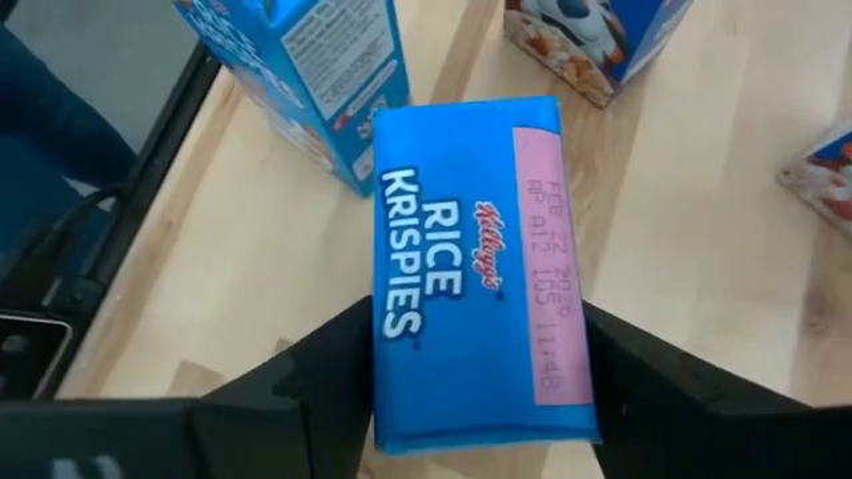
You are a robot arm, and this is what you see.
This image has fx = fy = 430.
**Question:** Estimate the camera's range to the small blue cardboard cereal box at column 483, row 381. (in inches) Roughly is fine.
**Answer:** I'd estimate 3 in.

